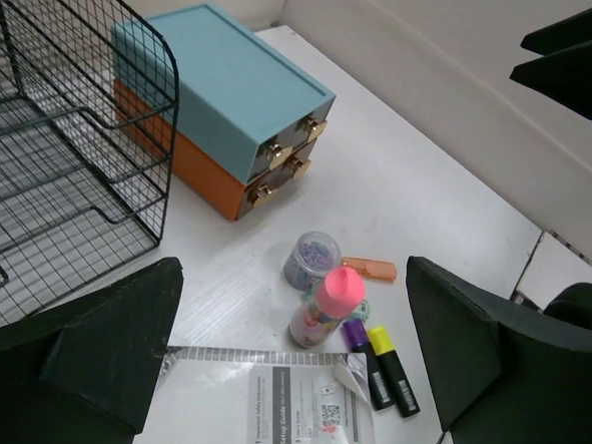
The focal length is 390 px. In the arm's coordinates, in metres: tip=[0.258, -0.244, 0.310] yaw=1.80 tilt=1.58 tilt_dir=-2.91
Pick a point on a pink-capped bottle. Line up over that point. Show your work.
Pink-capped bottle: at (334, 301)
Going straight down, the gripper lands at: (199, 431)
Offset right in the picture: about 0.096 m
Offset up in the picture: about 0.096 m
Picture right, in the arm's axes = (cos(yaw), sin(yaw)) = (cos(1.80), sin(1.80)) = (-0.227, 0.974)
Picture up, in the arm's axes = (-sin(yaw), cos(yaw)) = (-0.974, -0.227)
Move = offset right * picture right + offset up * picture up = 0.096 * (-0.227, 0.974) + 0.096 * (-0.974, -0.227) = (-0.115, 0.072) m
New position = tip + move = (0.258, -0.244) + (-0.115, 0.072) = (0.143, -0.172) m
Distance to move = sqrt((-0.115)^2 + 0.072^2) = 0.136 m
Already lined up (within 0.02 m)? 0.136 >= 0.02, so no
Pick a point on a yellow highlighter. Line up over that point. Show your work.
Yellow highlighter: at (394, 370)
Going straight down, the gripper lands at: (199, 431)
Offset right in the picture: about 0.212 m
Offset up in the picture: about 0.075 m
Picture right, in the arm's axes = (cos(yaw), sin(yaw)) = (cos(1.80), sin(1.80)) = (-0.227, 0.974)
Picture up, in the arm's axes = (-sin(yaw), cos(yaw)) = (-0.974, -0.227)
Move = offset right * picture right + offset up * picture up = 0.212 * (-0.227, 0.974) + 0.075 * (-0.974, -0.227) = (-0.121, 0.189) m
New position = tip + move = (0.258, -0.244) + (-0.121, 0.189) = (0.137, -0.055) m
Distance to move = sqrt((-0.121)^2 + 0.189^2) = 0.224 m
Already lined up (within 0.02 m)? 0.224 >= 0.02, so no
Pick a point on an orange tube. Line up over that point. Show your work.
Orange tube: at (373, 267)
Going straight down, the gripper lands at: (199, 431)
Offset right in the picture: about 0.200 m
Offset up in the picture: about 0.216 m
Picture right, in the arm's axes = (cos(yaw), sin(yaw)) = (cos(1.80), sin(1.80)) = (-0.227, 0.974)
Picture up, in the arm's axes = (-sin(yaw), cos(yaw)) = (-0.974, -0.227)
Move = offset right * picture right + offset up * picture up = 0.200 * (-0.227, 0.974) + 0.216 * (-0.974, -0.227) = (-0.256, 0.146) m
New position = tip + move = (0.258, -0.244) + (-0.256, 0.146) = (0.002, -0.098) m
Distance to move = sqrt((-0.256)^2 + 0.146^2) = 0.295 m
Already lined up (within 0.02 m)? 0.295 >= 0.02, so no
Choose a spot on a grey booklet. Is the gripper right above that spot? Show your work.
Grey booklet: at (284, 408)
Going straight down, the gripper lands at: (199, 431)
Offset right in the picture: about 0.079 m
Offset up in the picture: about 0.023 m
Picture right, in the arm's axes = (cos(yaw), sin(yaw)) = (cos(1.80), sin(1.80)) = (-0.227, 0.974)
Picture up, in the arm's axes = (-sin(yaw), cos(yaw)) = (-0.974, -0.227)
Move = offset right * picture right + offset up * picture up = 0.079 * (-0.227, 0.974) + 0.023 * (-0.974, -0.227) = (-0.040, 0.072) m
New position = tip + move = (0.258, -0.244) + (-0.040, 0.072) = (0.218, -0.172) m
Distance to move = sqrt((-0.040)^2 + 0.072^2) = 0.082 m
Lined up (within 0.02 m)? 0.082 >= 0.02, so no
